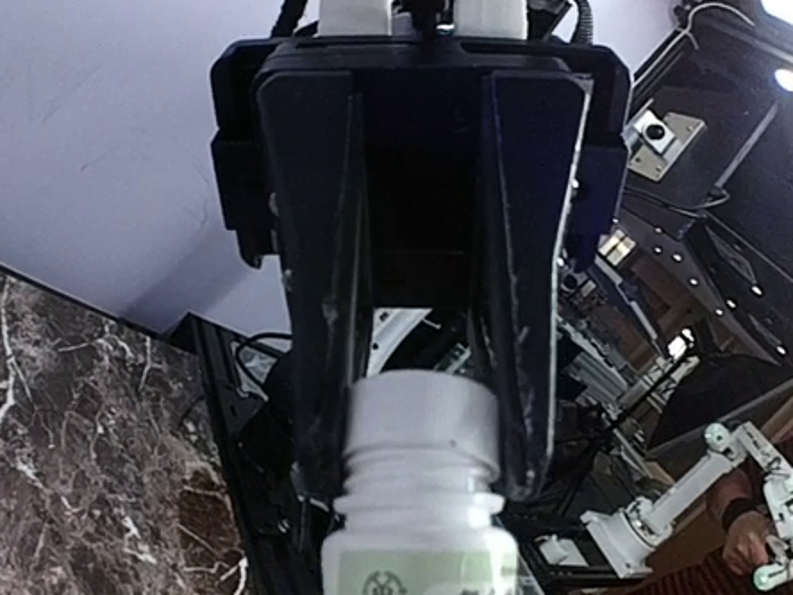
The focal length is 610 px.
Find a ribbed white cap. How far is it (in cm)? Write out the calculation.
Pixel: (425, 411)
Edge pixels: (348, 407), (496, 431)
Apparent span = √((496 − 348)² + (431 − 407)²) = 150 px
Actual span ≈ 2.2 cm
Depth = focal length × actual span ÷ apparent span = 610 × 2.2 ÷ 150 = 8.9 cm
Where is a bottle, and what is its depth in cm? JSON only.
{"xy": [420, 574], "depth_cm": 7.6}
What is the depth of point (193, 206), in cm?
64.9
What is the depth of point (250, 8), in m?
0.544
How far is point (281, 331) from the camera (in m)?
0.813
